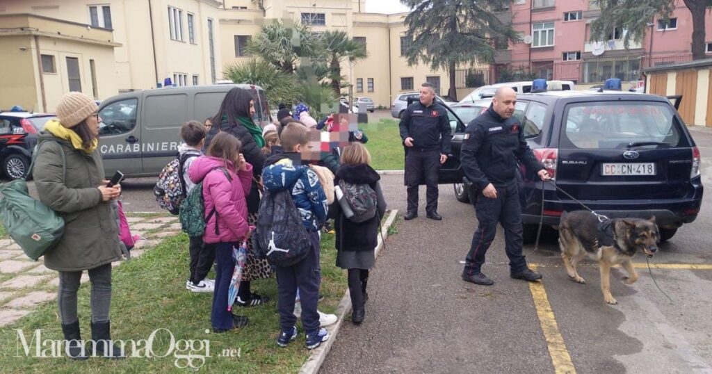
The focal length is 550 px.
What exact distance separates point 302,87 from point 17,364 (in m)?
11.8

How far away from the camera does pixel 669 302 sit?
489cm

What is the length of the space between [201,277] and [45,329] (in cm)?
129

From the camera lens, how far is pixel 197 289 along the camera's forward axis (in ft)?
16.6

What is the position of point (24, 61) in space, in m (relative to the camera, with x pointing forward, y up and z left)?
(20.78, 4.77, 12.58)

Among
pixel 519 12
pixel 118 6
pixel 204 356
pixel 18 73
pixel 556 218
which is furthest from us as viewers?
pixel 519 12

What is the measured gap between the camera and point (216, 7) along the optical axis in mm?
36062

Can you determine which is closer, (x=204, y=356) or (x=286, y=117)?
(x=204, y=356)

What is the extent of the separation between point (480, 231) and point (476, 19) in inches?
1522

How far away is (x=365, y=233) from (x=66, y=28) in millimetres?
22977

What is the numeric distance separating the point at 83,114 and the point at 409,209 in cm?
521

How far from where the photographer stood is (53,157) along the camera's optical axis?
11.2ft

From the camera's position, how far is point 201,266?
4887 mm

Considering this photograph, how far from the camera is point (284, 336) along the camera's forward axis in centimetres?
395

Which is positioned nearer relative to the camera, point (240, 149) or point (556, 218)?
point (240, 149)

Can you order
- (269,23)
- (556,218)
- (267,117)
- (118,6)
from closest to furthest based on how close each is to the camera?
(556,218) → (267,117) → (269,23) → (118,6)

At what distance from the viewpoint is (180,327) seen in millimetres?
4281

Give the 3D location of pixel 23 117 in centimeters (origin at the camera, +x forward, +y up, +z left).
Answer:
(1244, 157, 755)

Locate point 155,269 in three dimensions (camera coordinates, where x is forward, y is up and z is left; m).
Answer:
(5.80, -0.87, 2.13)

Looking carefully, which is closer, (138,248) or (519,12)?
(138,248)

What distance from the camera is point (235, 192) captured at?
4.09 meters

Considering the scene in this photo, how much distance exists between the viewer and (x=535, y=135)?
6.09 m

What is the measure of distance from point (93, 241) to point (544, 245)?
504 cm
